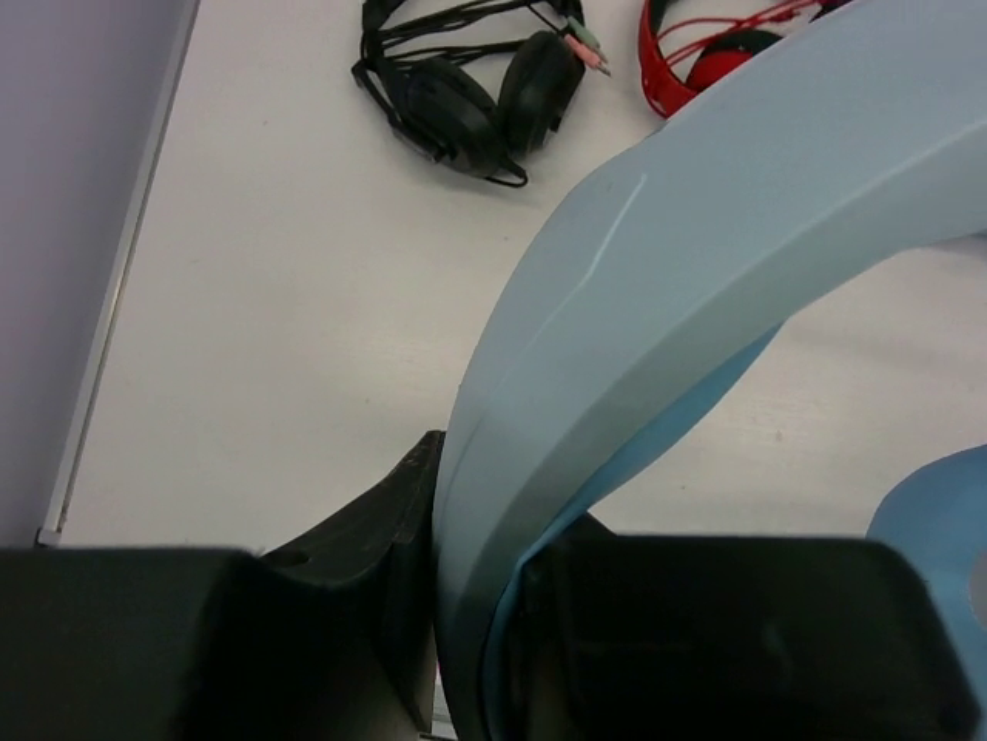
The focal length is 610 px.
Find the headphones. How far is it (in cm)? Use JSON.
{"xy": [437, 108], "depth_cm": 40.2}
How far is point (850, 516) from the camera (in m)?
0.42
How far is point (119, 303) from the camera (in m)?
0.46
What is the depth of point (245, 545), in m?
0.43
